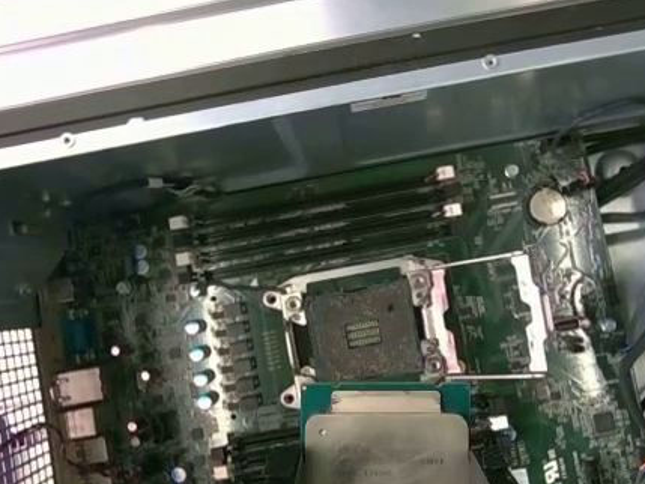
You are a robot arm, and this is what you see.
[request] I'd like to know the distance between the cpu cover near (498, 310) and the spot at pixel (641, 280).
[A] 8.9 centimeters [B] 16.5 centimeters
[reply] A
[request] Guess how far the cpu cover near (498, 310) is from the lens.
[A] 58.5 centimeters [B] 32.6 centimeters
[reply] B
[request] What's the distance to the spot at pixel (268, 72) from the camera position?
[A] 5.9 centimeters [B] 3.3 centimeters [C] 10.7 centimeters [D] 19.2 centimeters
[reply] D
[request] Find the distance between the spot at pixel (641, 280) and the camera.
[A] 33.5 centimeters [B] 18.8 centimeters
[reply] A
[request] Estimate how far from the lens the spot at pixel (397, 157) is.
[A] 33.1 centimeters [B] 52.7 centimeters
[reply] A
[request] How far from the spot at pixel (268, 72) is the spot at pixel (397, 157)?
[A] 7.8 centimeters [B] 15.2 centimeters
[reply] B
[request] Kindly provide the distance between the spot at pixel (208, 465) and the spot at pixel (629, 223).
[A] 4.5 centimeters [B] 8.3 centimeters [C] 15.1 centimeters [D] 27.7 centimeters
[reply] D
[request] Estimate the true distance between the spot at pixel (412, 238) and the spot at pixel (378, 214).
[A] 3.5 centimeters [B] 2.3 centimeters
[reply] B
